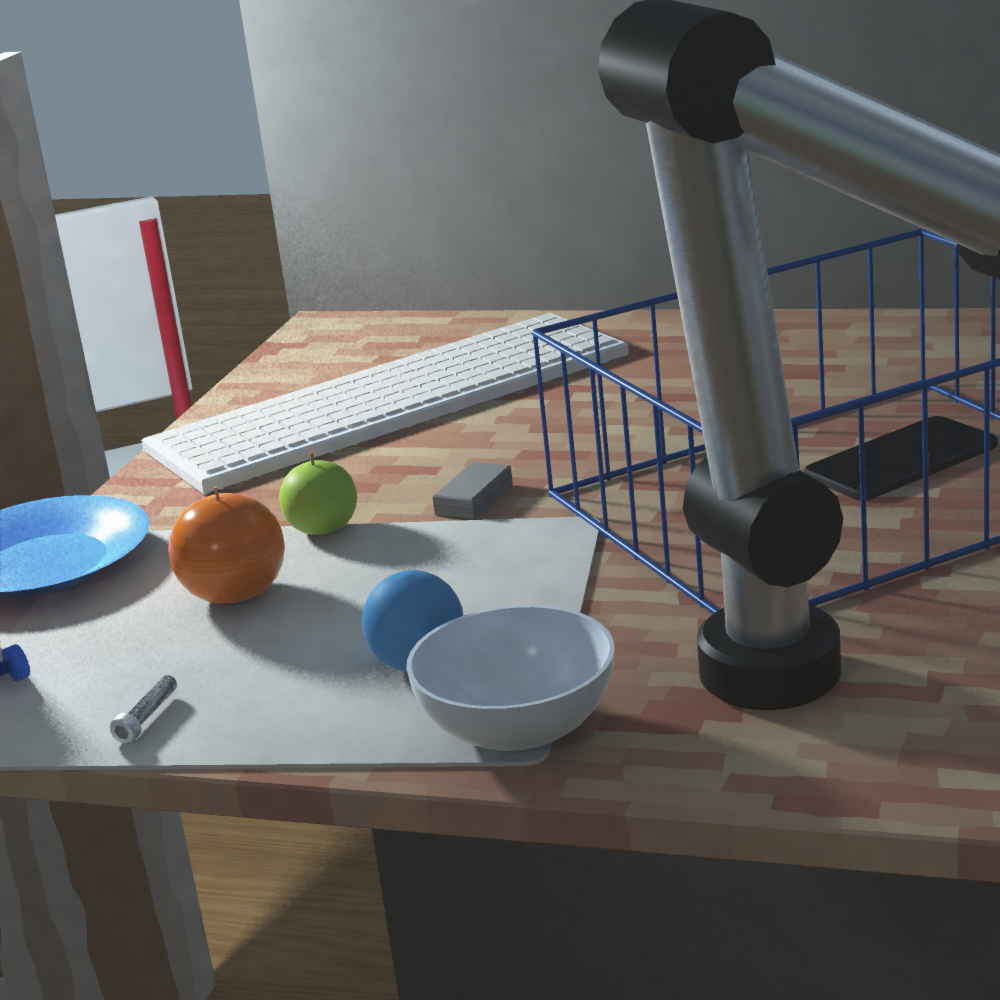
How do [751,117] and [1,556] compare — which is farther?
[1,556]

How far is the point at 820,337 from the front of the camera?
1525 millimetres

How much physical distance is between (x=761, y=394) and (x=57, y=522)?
2.170 ft

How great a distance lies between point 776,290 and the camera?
5.916 ft

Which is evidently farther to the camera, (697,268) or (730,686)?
(730,686)

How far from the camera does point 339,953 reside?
2484mm

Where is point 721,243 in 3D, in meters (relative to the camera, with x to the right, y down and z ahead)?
(0.122, -0.141, 1.025)

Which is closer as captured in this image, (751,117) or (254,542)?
(751,117)

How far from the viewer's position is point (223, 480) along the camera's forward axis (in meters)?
1.544

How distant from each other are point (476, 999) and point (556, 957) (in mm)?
135

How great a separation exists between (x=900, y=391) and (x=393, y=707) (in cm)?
39.0

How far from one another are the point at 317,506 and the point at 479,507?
12.8 centimetres

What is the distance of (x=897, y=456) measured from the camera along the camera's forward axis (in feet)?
4.741

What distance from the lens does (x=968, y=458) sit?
4.735 feet

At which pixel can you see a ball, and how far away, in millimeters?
(406, 613), 1187 millimeters

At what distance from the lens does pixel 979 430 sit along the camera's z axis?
1474 millimetres

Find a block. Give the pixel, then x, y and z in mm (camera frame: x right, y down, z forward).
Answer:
(472,490), at (-21, -7, 1448)

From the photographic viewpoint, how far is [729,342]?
3.453 feet

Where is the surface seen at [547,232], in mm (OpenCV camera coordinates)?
(47, -265, 1846)
